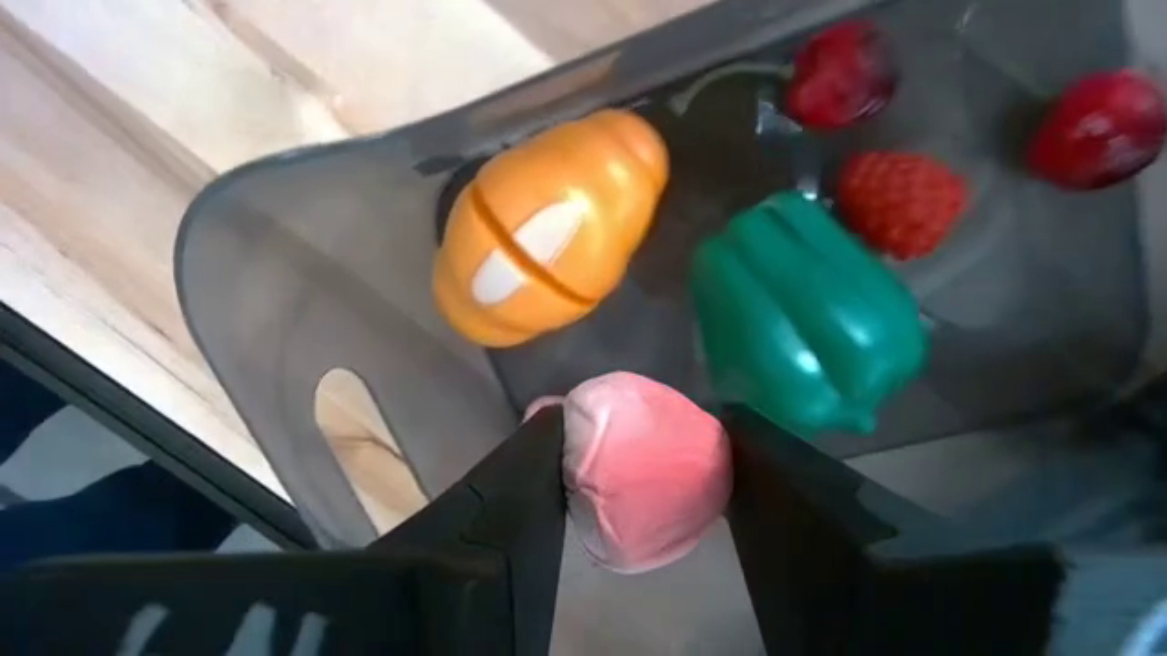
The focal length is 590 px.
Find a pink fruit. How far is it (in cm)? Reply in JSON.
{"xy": [642, 469], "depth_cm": 9.2}
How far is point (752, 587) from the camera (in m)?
0.09
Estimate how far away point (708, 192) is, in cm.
15.6
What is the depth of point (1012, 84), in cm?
13.9
